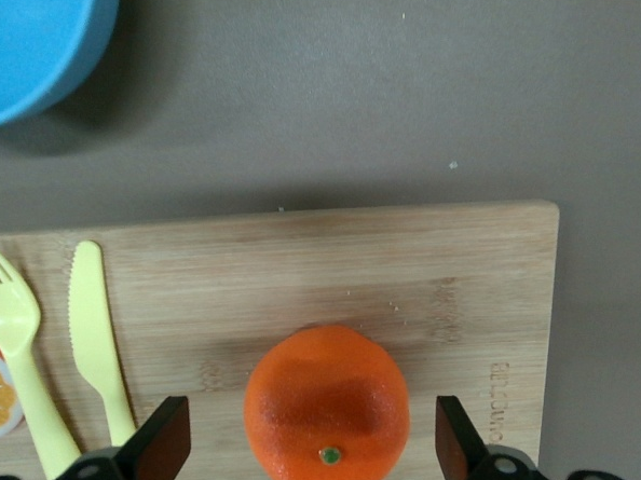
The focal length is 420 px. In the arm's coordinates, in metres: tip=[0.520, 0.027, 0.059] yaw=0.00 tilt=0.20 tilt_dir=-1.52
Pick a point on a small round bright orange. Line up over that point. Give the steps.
Small round bright orange: at (327, 412)
Where the gripper would land: (314, 401)
Offset right in the picture: about 0.005 m
Offset up in the picture: about -0.005 m
Picture right, in the arm's axes = (cos(yaw), sin(yaw)) = (cos(0.00), sin(0.00)) = (1.000, 0.000)
Picture up, in the arm's axes = (-sin(yaw), cos(yaw)) = (0.000, 1.000)
Move = offset right * picture right + offset up * picture up = 0.005 * (1.000, 0.000) + (-0.005) * (0.000, 1.000) = (0.005, -0.005) m
Target = tip + move = (0.520, 0.027) + (0.005, -0.005) = (0.525, 0.022) m
Length of the move = sqrt(0.005^2 + (-0.005)^2) = 0.007 m
Lined up before moving (within 0.02 m)? 0.007 < 0.02, so yes
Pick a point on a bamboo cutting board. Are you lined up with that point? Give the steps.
Bamboo cutting board: at (466, 276)
Where the gripper would land: (314, 401)
Offset right in the picture: about 0.075 m
Offset up in the picture: about 0.031 m
Picture right, in the arm's axes = (cos(yaw), sin(yaw)) = (cos(0.00), sin(0.00)) = (1.000, 0.000)
Picture up, in the arm's axes = (-sin(yaw), cos(yaw)) = (0.000, 1.000)
Move = offset right * picture right + offset up * picture up = 0.075 * (1.000, 0.000) + 0.031 * (0.000, 1.000) = (0.075, 0.031) m
Target = tip + move = (0.520, 0.027) + (0.075, 0.031) = (0.595, 0.058) m
Length of the move = sqrt(0.075^2 + 0.031^2) = 0.081 m
Lined up (within 0.02 m)? 0.081 >= 0.02, so no
